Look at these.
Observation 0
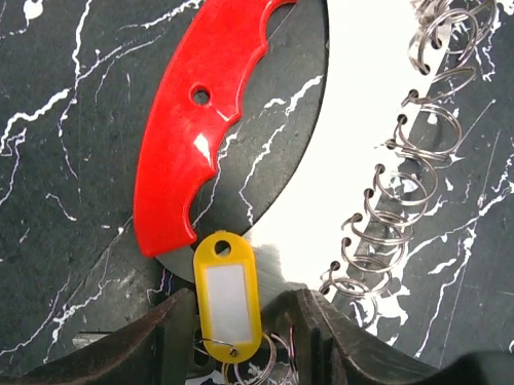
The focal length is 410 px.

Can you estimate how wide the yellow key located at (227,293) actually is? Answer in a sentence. The span of the yellow key located at (227,293) from edge to edge is 2.2 cm.
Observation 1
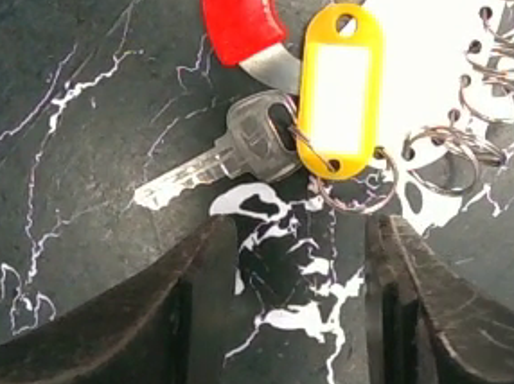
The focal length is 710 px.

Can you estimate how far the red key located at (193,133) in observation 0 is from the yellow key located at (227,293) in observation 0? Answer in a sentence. distance from the yellow key located at (227,293) in observation 0 to the red key located at (193,133) in observation 0 is roughly 5.7 cm
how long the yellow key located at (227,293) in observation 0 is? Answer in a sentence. The longest measurement of the yellow key located at (227,293) in observation 0 is around 4.8 cm.
